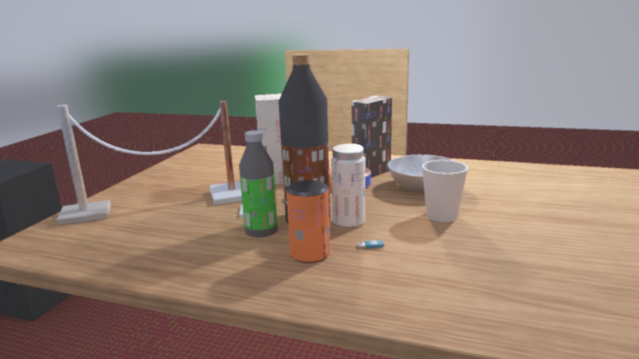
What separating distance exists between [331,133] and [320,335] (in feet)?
7.516

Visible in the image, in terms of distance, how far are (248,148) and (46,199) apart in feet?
5.600

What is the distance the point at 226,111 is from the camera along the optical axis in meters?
1.021

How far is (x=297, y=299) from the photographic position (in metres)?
0.693

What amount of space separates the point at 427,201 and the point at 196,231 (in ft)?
1.433

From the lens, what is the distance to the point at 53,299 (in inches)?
87.70

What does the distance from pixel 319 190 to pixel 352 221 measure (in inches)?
6.46

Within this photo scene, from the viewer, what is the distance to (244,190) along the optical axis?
863mm

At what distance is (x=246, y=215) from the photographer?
0.879 m

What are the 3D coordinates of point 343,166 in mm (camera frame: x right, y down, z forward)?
(42, -23, 865)

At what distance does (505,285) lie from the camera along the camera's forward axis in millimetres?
714

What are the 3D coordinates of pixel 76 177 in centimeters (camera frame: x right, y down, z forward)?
(-48.7, -0.5, 96.8)

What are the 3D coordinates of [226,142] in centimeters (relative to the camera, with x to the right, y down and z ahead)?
(-19.9, -7.8, 104.1)

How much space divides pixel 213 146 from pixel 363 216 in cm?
71.8

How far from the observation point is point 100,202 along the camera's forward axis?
103.4 cm

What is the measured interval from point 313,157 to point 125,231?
1.278 feet

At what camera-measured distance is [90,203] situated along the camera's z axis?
1.027 meters

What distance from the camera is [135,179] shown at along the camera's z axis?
1216 mm
